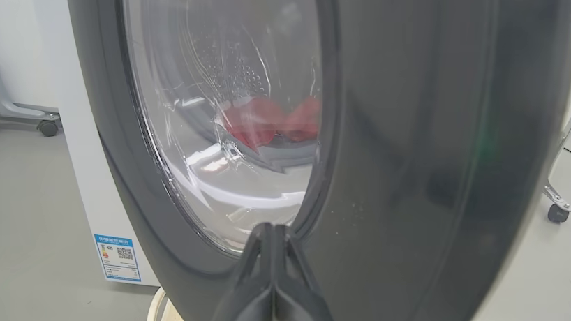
**Question:** Give me the difference in range between the spot at pixel (52, 165) and the spot at pixel (21, 272), the first being farther. (in cm) No need to be exact. Answer in JSON.
**Answer:** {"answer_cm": 36}

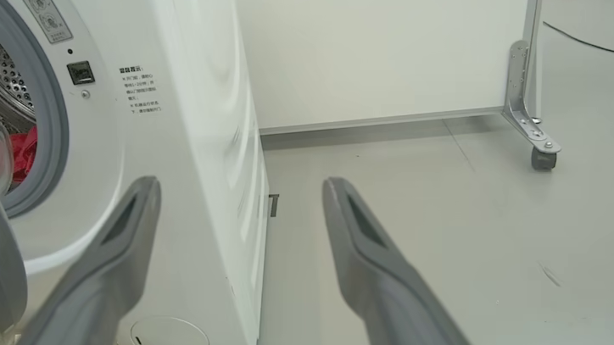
**Question:** Give me the difference in range between the spot at pixel (549, 119) and the spot at pixel (520, 241), the first being farther. (in cm) No need to be exact. Answer in JSON.
**Answer:** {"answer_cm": 36}

